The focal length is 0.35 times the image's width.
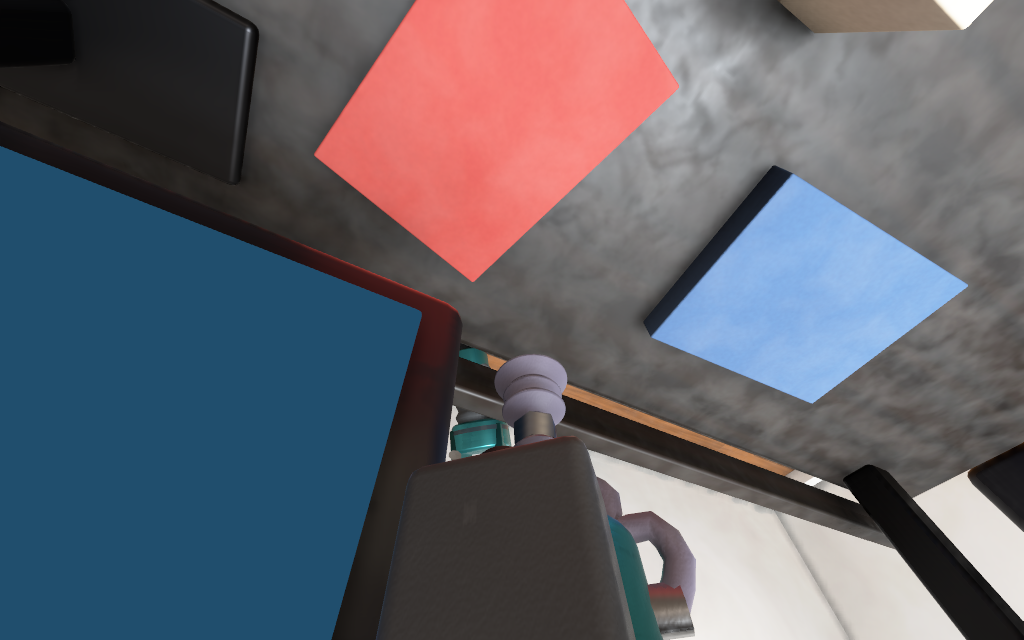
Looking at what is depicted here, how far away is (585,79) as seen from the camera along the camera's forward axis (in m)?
0.27

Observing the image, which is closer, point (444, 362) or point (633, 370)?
point (444, 362)

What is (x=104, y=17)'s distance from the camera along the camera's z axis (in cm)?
25.0

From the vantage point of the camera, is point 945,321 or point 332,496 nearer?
point 332,496

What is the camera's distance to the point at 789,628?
151.2 centimetres

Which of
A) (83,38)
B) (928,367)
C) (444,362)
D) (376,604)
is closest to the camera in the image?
(376,604)

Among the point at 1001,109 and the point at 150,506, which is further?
the point at 1001,109

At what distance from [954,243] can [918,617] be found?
6.481 feet

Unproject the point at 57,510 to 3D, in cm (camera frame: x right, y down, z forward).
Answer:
(-9.2, 3.8, 7.9)

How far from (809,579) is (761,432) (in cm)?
192.1

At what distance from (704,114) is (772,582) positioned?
82.35 inches

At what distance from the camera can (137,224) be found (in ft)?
0.47

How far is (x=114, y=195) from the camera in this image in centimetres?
14.7

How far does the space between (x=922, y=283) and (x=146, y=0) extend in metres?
0.65

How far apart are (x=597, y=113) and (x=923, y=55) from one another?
0.798 feet

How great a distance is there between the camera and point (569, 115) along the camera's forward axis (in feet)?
0.92

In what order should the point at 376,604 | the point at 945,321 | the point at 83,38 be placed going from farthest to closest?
the point at 945,321, the point at 83,38, the point at 376,604

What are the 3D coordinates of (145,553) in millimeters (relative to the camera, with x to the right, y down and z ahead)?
(-75, 48, 80)

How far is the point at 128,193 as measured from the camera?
0.574 feet

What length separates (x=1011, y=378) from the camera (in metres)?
0.49

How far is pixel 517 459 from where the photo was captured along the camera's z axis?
2.48 inches

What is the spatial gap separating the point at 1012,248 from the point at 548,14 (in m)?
0.50

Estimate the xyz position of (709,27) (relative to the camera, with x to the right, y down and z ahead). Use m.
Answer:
(0.138, -0.204, 0.272)
